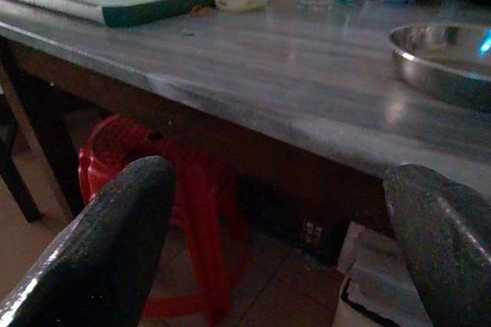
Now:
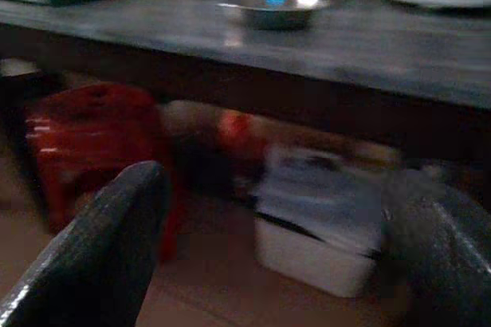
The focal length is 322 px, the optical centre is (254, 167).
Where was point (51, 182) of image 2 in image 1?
hidden
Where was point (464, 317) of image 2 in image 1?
on the gripper
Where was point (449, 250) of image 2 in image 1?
on the gripper
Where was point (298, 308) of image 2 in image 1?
out of view
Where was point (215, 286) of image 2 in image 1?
out of view
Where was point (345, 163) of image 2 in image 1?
hidden
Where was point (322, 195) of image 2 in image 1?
hidden
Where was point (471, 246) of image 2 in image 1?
on the gripper
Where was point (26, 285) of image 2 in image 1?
on the gripper
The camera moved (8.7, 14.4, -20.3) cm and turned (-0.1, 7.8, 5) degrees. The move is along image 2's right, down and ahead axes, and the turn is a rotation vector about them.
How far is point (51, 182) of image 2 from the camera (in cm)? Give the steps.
Same point in image 1: hidden, so can't triangulate
Depth by eye: about 88.2 cm
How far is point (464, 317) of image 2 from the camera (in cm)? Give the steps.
Same point in image 1: it moves with the camera, so can't triangulate
Depth by eye: about 6.4 cm
